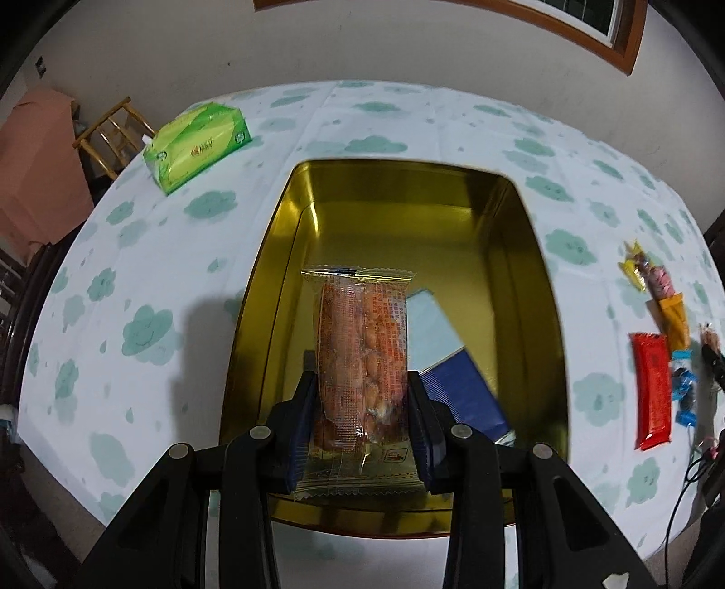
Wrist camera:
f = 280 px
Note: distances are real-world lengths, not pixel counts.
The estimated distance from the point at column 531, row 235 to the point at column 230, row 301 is 0.225 meters.
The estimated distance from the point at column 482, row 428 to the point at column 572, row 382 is 0.094 meters.
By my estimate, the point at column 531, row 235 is 0.161 meters from the camera.
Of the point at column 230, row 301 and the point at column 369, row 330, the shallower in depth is the point at column 369, row 330.
